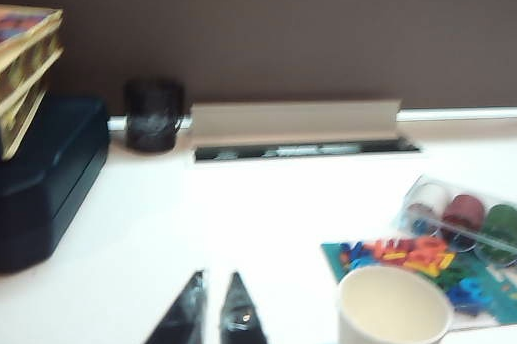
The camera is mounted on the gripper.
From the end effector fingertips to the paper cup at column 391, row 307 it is 29.2 cm.
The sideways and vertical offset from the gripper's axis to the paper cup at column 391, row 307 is 10.5 cm right and 21.8 cm down.
